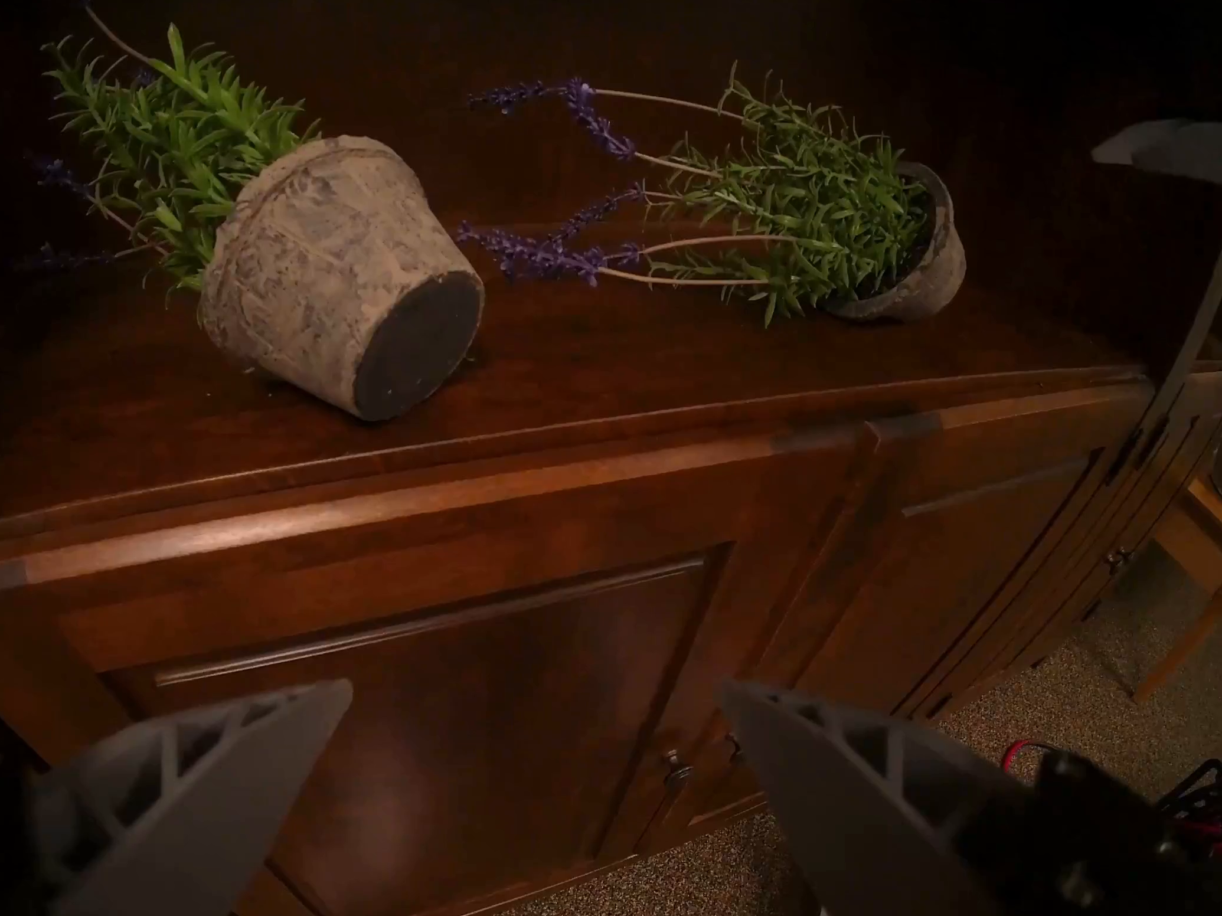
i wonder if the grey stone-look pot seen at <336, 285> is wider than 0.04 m yes
